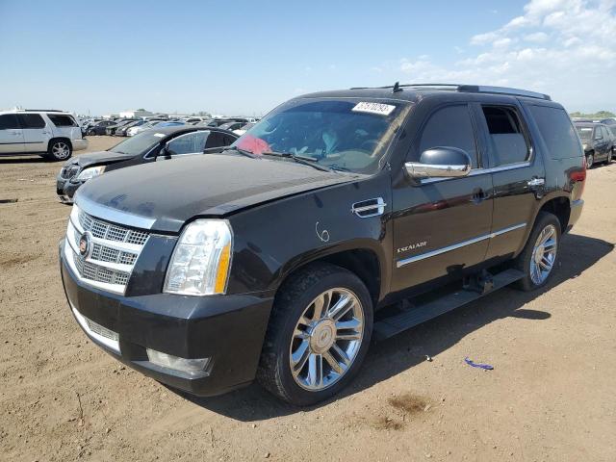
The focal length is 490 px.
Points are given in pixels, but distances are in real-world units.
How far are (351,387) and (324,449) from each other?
66cm

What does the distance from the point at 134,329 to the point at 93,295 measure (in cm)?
36

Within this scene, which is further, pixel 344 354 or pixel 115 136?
pixel 115 136

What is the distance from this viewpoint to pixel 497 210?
13.8 feet

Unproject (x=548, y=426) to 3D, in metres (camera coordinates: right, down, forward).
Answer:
(1.42, 1.16, 2.91)

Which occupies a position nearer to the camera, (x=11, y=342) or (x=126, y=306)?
(x=126, y=306)

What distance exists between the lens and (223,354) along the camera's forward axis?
252cm

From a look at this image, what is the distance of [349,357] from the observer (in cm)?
320

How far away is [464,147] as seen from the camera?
3953mm

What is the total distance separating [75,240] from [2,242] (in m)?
4.36

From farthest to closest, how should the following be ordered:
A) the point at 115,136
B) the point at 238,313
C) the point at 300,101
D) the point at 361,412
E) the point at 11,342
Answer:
the point at 115,136 > the point at 300,101 > the point at 11,342 > the point at 361,412 > the point at 238,313

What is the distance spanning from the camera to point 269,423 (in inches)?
112

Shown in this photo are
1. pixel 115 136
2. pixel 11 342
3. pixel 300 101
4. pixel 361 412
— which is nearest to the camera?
pixel 361 412

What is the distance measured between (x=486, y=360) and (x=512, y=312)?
1.06 meters

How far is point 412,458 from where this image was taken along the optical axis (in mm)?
2607

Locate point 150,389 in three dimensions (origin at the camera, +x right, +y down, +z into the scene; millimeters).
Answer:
(-1011, 1017, 3158)

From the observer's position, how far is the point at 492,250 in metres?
4.33

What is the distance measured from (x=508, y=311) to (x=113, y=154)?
7.44 m

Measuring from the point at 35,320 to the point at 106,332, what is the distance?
1775 millimetres

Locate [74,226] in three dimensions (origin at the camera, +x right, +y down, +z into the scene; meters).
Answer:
(-1.51, -0.03, 3.17)

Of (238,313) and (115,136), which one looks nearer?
(238,313)

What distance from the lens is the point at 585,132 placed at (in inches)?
709

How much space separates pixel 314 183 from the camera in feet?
9.90
